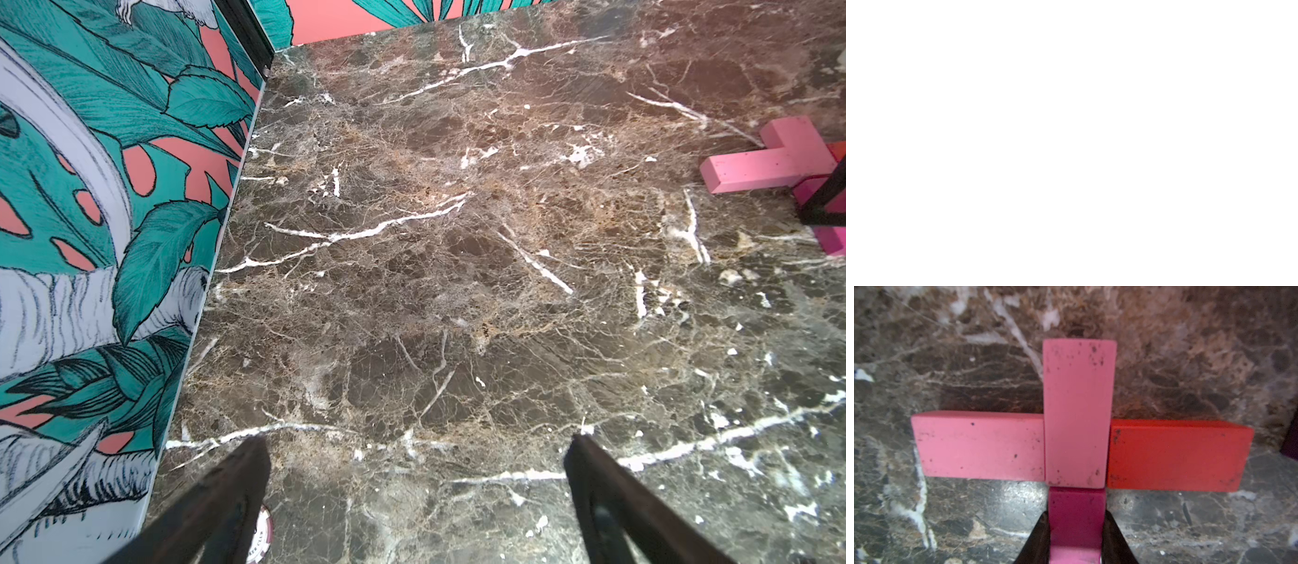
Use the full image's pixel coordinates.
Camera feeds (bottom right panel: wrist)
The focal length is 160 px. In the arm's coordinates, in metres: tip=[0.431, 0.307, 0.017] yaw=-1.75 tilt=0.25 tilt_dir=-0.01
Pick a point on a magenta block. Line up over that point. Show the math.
Magenta block: pixel (1076, 502)
Going straight down, the gripper lands at: (1075, 517)
Error right in the image ≈ 0.001 m
Error up in the image ≈ 0.019 m
Image right, in the arm's axes = (cos(yaw), sin(yaw)) = (cos(-1.75), sin(-1.75)) = (-0.178, -0.984)
Image up, in the arm's axes = (-sin(yaw), cos(yaw)) = (0.984, -0.178)
Move = error right × image right + error up × image up = 0.001 × (-0.178, -0.984) + 0.019 × (0.984, -0.178) = (0.019, -0.004) m
New position = tip + move = (0.431, 0.307) + (0.019, -0.004) = (0.450, 0.303) m
Distance to move = √(0.019² + (-0.004)²) = 0.019 m
Lined up to begin with (within 0.02 m)? 0.019 < 0.02, so yes
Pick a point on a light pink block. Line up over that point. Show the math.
Light pink block: pixel (1078, 413)
Going straight down, the gripper lands at: (1075, 517)
Error right in the image ≈ 0.002 m
Error up in the image ≈ 0.061 m
Image right, in the arm's axes = (cos(yaw), sin(yaw)) = (cos(-1.75), sin(-1.75)) = (-0.178, -0.984)
Image up, in the arm's axes = (-sin(yaw), cos(yaw)) = (0.984, -0.178)
Move = error right × image right + error up × image up = 0.002 × (-0.178, -0.984) + 0.061 × (0.984, -0.178) = (0.060, -0.013) m
New position = tip + move = (0.431, 0.307) + (0.060, -0.013) = (0.491, 0.294) m
Distance to move = √(0.060² + (-0.013)²) = 0.061 m
Lined up to begin with (within 0.02 m)? 0.061 ≥ 0.02, so no
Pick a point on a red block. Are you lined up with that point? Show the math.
Red block: pixel (1176, 454)
Going straight down, the gripper lands at: (1075, 517)
Error right in the image ≈ 0.045 m
Error up in the image ≈ 0.045 m
Image right, in the arm's axes = (cos(yaw), sin(yaw)) = (cos(-1.75), sin(-1.75)) = (-0.178, -0.984)
Image up, in the arm's axes = (-sin(yaw), cos(yaw)) = (0.984, -0.178)
Move = error right × image right + error up × image up = 0.045 × (-0.178, -0.984) + 0.045 × (0.984, -0.178) = (0.036, -0.052) m
New position = tip + move = (0.431, 0.307) + (0.036, -0.052) = (0.467, 0.255) m
Distance to move = √(0.036² + (-0.052)²) = 0.063 m
Lined up (within 0.02 m)? 0.063 ≥ 0.02, so no
